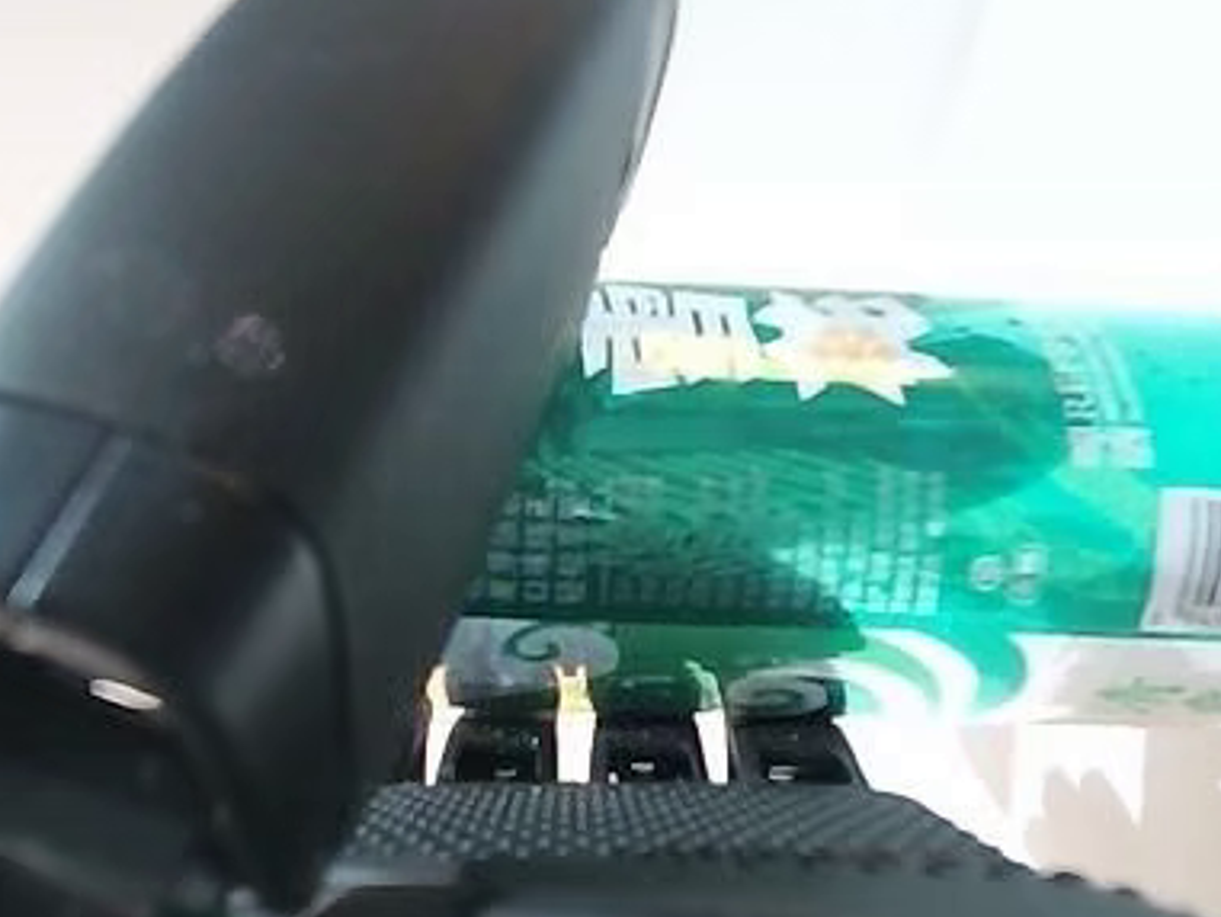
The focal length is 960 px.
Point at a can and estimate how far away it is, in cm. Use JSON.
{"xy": [789, 504], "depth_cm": 10.8}
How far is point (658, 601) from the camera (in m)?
0.109
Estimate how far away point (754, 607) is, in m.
0.111
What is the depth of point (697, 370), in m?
0.111
